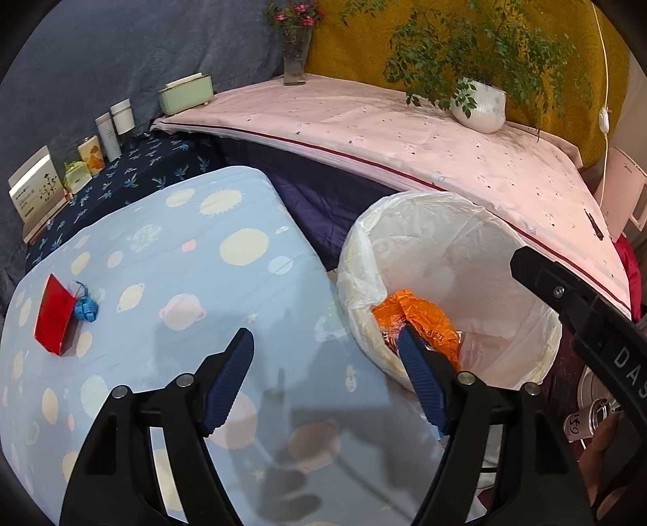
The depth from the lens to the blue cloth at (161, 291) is 22cm.
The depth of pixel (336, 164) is 37cm.
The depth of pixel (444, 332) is 32cm.
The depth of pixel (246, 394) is 16cm.
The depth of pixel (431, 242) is 33cm.
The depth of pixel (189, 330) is 19cm.
